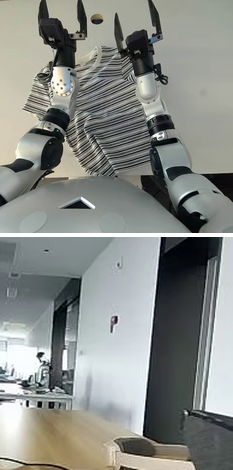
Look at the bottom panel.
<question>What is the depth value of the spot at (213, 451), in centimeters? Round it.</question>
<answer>About 8 cm.</answer>
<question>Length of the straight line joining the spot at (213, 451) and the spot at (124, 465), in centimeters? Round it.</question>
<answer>About 60 cm.</answer>
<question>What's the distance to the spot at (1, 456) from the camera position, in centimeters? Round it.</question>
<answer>About 75 cm.</answer>
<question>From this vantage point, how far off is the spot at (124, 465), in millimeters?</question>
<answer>About 652 mm.</answer>
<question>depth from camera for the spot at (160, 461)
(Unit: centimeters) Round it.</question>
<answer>About 62 cm.</answer>
